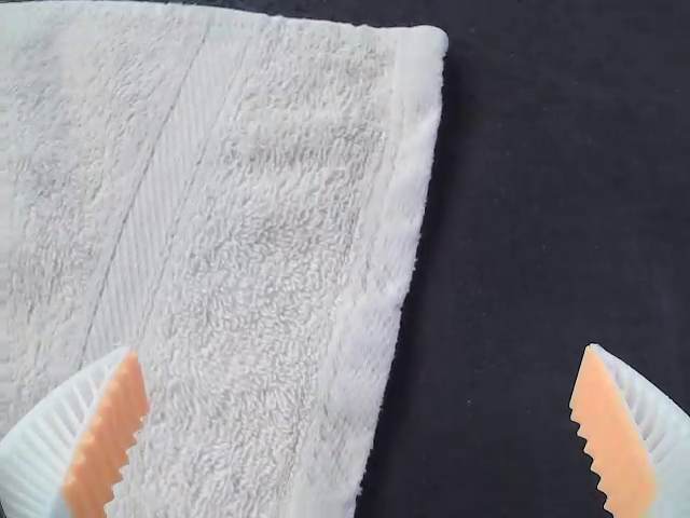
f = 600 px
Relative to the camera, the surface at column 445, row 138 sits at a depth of 173 millimetres.
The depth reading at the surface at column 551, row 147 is 173 millimetres.
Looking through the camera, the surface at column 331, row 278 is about 159 millimetres away.
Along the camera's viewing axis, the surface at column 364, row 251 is 161 millimetres out.
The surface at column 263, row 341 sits 155 millimetres from the camera.
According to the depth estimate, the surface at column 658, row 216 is 166 millimetres from the camera.
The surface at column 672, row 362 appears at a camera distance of 152 millimetres.
